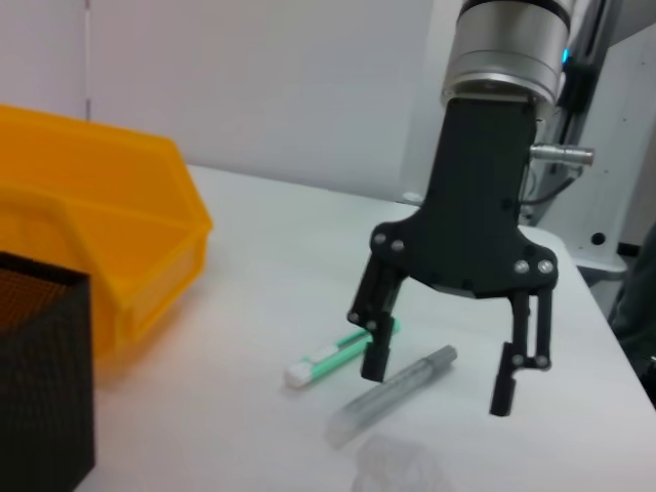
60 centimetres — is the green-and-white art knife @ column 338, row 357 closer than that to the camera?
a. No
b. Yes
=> b. Yes
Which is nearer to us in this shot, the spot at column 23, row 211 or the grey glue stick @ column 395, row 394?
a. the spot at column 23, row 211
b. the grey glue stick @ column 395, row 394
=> a. the spot at column 23, row 211
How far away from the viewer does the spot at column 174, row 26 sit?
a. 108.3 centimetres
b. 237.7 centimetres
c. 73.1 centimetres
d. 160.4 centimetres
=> c. 73.1 centimetres
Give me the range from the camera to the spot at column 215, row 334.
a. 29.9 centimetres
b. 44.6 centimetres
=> b. 44.6 centimetres
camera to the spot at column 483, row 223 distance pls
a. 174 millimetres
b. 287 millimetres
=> b. 287 millimetres
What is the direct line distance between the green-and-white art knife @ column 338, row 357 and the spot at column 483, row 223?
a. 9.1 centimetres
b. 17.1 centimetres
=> b. 17.1 centimetres
